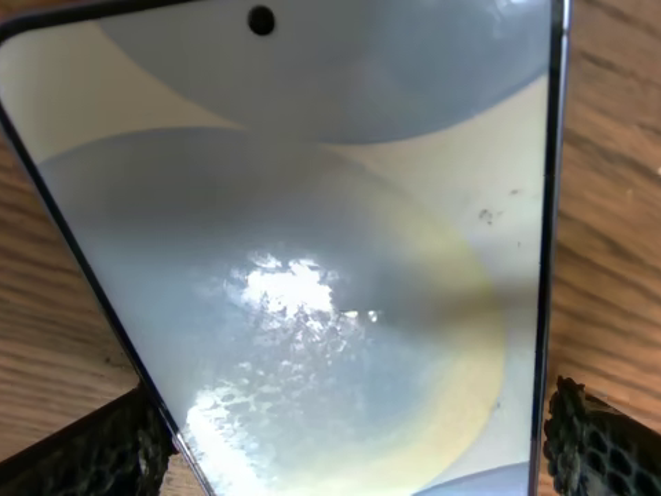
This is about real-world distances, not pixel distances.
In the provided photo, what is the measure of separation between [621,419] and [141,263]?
8.5cm

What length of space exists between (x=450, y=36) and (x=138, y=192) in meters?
0.052

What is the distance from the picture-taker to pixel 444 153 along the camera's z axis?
0.223 feet

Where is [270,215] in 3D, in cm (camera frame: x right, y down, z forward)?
(-0.9, -0.5, 7.2)

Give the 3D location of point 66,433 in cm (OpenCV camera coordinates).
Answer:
(-4.1, 2.9, 7.2)

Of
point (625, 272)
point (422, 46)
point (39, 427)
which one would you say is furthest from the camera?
point (39, 427)

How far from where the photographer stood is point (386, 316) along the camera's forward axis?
0.266 feet

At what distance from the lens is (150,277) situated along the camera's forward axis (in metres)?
0.078

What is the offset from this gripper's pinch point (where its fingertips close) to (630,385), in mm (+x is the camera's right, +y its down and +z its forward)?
(63, -2, 3)

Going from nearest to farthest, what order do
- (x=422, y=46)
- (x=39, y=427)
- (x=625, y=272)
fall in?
(x=422, y=46), (x=625, y=272), (x=39, y=427)

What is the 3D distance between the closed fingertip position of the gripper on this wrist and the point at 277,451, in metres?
0.021

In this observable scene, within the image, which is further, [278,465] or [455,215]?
[278,465]

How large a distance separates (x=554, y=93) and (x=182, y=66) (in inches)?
2.15

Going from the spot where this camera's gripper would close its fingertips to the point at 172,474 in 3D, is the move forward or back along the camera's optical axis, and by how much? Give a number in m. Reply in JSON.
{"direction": "forward", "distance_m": 0.018}

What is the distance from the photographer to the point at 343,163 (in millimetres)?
68

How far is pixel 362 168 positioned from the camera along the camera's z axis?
0.069 metres

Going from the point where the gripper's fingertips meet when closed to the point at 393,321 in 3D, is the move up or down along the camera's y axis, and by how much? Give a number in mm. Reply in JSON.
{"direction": "up", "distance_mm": 20}

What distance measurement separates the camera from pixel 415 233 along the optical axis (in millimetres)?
74

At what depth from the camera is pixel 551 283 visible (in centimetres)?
8.4

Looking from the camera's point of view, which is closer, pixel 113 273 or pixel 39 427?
pixel 113 273

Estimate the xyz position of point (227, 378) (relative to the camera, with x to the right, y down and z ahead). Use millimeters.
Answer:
(-20, 25, 88)

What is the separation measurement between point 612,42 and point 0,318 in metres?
0.117

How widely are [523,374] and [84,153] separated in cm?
8.9

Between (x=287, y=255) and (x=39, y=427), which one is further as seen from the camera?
(x=39, y=427)

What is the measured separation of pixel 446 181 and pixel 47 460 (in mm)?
70

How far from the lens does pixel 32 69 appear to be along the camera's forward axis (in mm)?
65

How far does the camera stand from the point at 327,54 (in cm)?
6.2
